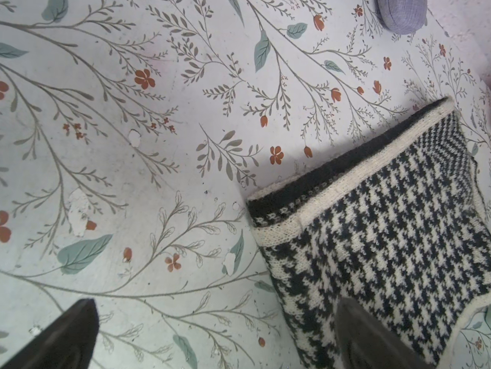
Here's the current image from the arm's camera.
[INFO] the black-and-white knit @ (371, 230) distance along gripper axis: 13 cm
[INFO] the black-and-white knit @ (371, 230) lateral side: right
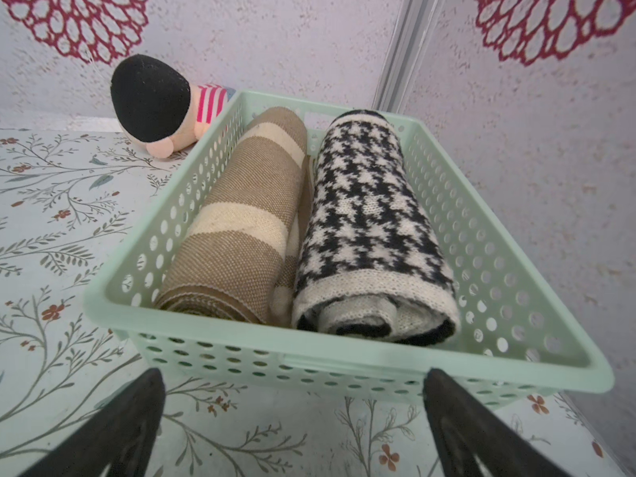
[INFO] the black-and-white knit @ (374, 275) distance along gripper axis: 6 cm
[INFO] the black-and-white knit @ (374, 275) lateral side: right
